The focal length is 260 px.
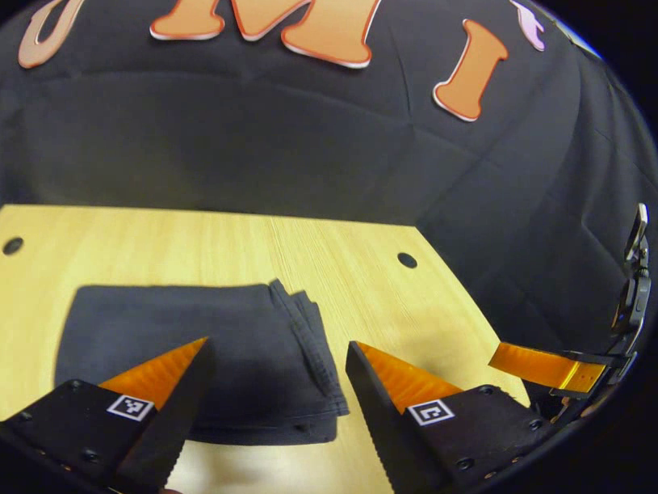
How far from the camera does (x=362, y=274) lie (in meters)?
0.49

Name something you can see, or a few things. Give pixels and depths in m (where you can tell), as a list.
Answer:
- worktop [10, 322]
- jeans [241, 357]: 0.275 m

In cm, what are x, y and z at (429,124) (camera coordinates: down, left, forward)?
(-26.2, -20.5, 42.3)

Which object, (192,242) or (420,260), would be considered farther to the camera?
(420,260)

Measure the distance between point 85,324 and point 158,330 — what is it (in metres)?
0.11

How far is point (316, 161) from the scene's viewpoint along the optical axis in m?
0.44

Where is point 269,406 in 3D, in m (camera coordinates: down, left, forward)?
(0.207, 0.058, 0.237)

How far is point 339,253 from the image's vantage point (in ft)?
1.70

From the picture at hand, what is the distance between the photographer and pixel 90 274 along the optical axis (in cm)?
26.9

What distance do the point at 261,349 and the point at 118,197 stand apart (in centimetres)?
41.0

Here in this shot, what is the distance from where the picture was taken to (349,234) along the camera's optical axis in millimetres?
583

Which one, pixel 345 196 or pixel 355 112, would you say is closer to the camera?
pixel 355 112

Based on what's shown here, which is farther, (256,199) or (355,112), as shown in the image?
(256,199)

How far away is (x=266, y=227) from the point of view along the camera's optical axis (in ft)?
1.64

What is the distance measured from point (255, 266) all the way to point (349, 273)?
0.17m

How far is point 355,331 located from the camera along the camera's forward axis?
380 millimetres

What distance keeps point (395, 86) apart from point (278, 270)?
40.3 centimetres

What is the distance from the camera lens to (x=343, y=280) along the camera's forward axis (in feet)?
1.52
